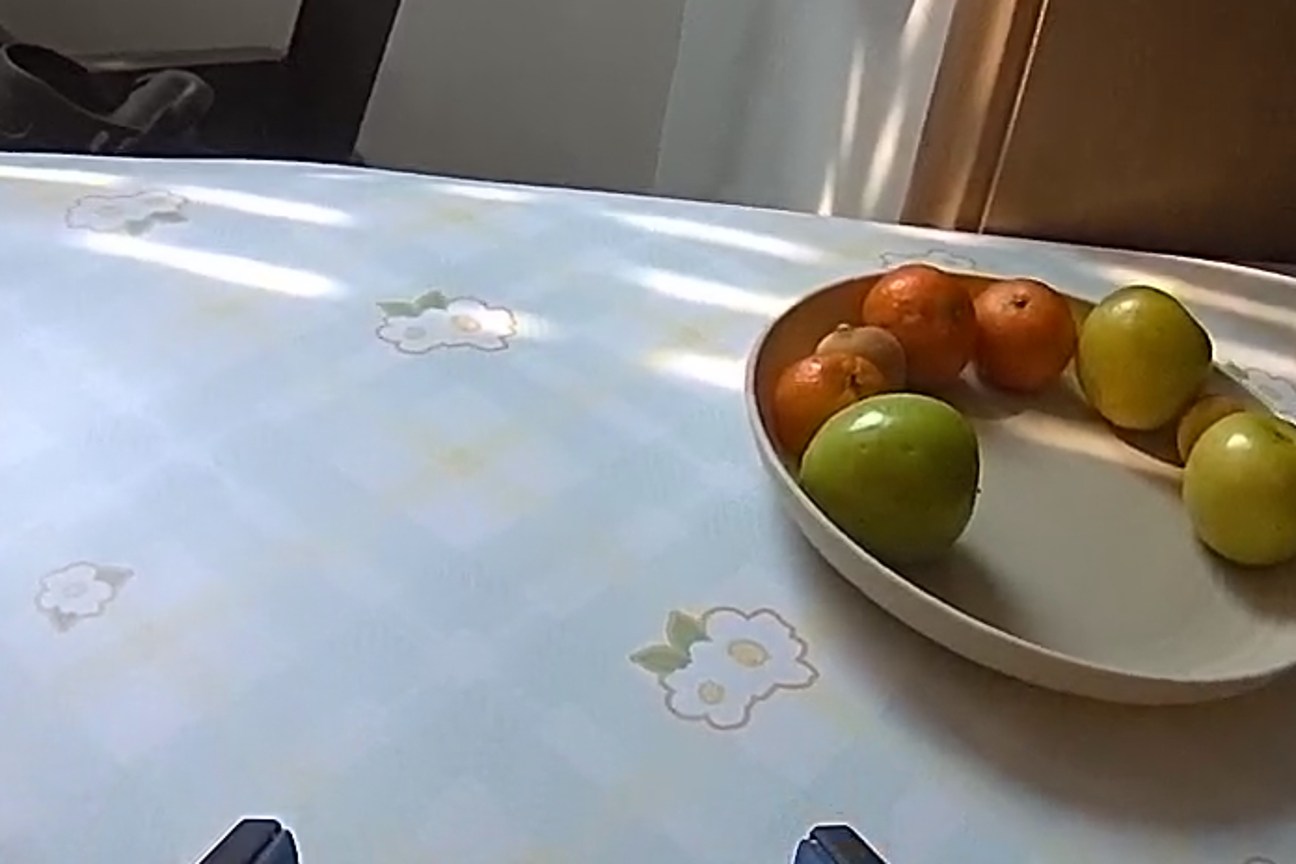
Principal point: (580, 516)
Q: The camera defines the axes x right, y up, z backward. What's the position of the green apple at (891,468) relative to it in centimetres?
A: (9.1, 1.4, -35.2)
